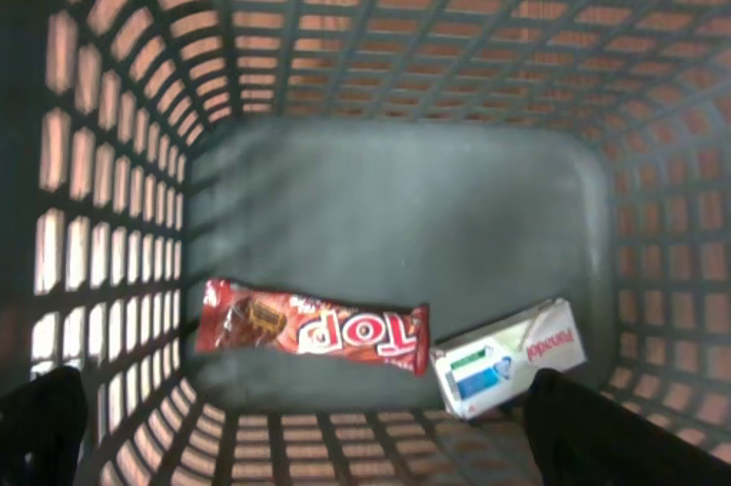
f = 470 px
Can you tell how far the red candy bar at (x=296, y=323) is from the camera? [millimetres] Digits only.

349

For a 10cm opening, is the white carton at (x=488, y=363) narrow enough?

yes

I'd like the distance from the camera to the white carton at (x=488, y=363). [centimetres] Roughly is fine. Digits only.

34

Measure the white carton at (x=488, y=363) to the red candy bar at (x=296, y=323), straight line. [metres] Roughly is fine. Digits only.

0.15

